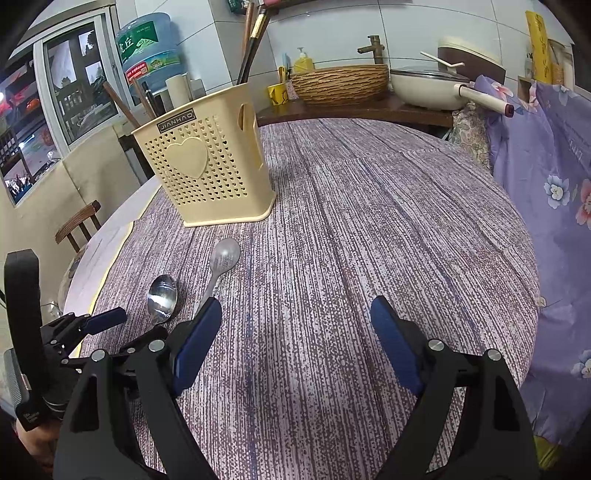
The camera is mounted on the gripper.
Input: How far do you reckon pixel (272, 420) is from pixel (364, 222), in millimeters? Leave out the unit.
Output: 197
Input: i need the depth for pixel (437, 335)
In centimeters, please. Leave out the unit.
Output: 12.5
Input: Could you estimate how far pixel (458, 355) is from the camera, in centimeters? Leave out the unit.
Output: 6.1
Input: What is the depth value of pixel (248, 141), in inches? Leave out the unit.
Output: 8.5
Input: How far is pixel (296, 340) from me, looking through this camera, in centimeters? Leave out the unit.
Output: 15.1
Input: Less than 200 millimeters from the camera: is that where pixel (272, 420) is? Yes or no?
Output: yes
